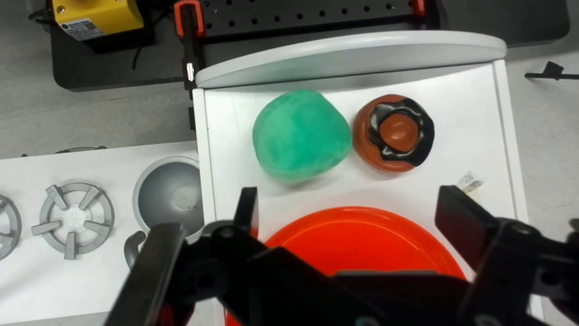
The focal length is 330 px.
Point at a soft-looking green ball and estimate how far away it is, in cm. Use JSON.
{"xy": [301, 135], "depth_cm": 20.7}
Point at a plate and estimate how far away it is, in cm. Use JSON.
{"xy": [362, 240], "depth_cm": 25.6}
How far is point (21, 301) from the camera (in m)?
0.616
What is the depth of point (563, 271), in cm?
11.1
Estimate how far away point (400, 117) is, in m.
0.246
